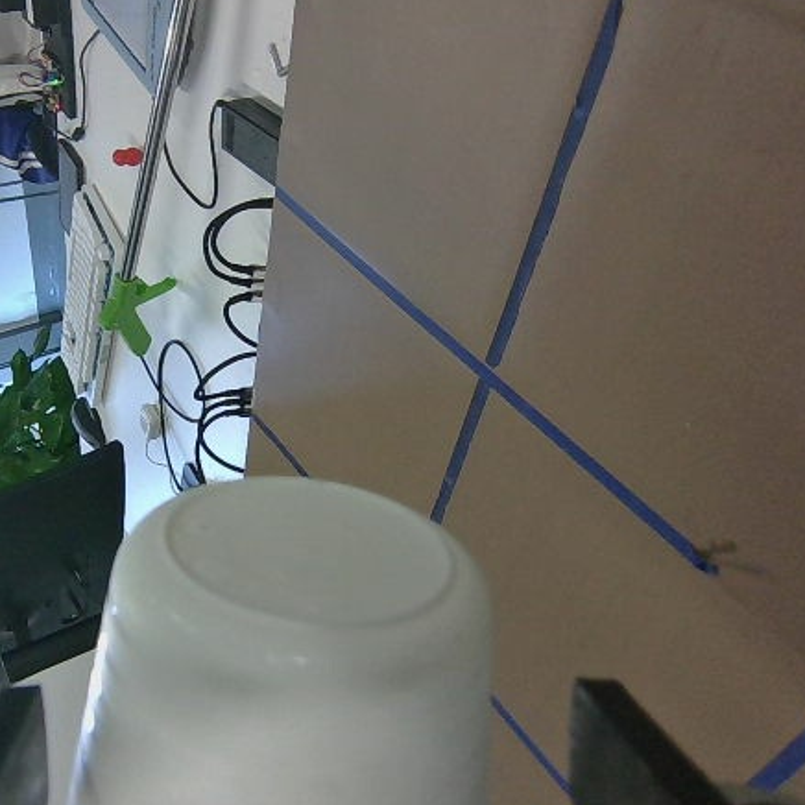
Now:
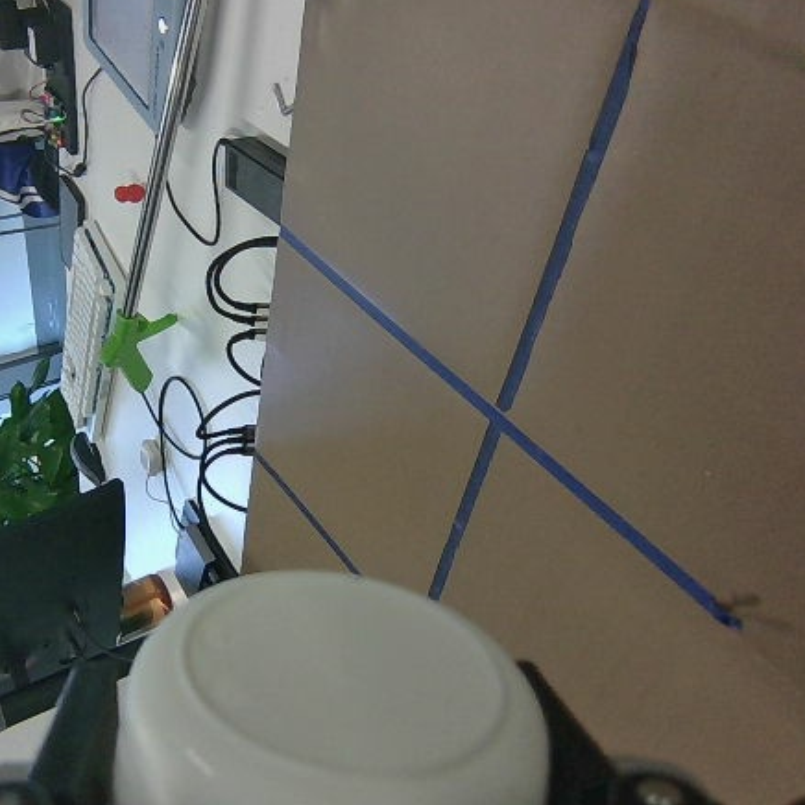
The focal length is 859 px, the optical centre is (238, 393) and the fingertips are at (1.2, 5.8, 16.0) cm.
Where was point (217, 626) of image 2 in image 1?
[197, 518]
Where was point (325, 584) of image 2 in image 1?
[297, 486]
